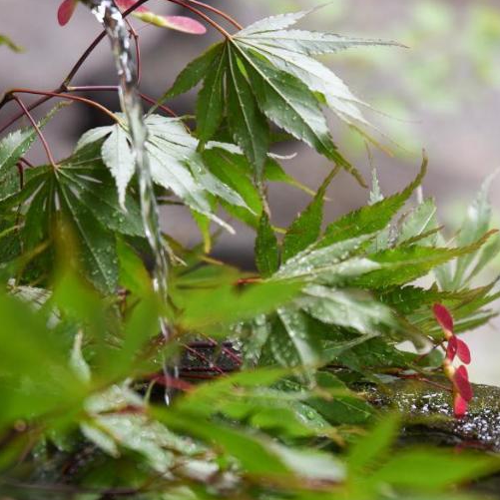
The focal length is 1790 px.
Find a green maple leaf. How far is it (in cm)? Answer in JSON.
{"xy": [272, 87], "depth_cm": 57.5}
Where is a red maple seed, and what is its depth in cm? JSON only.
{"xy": [163, 20], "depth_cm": 57.2}
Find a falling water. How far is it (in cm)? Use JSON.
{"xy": [133, 115], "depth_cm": 55.8}
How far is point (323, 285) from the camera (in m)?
0.539
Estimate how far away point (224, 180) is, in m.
0.584
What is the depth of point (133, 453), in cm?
50.8
